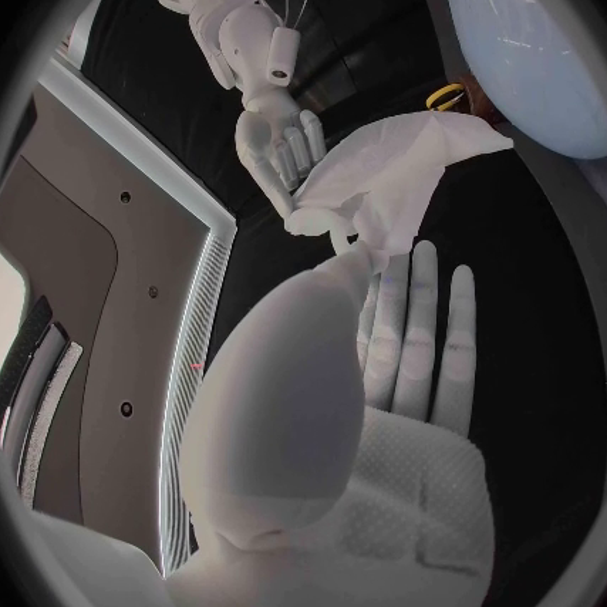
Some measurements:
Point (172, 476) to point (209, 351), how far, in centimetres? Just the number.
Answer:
71
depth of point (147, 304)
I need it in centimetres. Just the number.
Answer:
99
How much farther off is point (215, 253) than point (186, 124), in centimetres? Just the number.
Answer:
43
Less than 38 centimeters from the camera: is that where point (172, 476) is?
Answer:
nope
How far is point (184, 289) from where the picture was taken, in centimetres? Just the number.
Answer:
120
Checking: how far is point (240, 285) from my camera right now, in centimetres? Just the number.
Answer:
118
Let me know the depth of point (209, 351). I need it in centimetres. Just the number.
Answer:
120
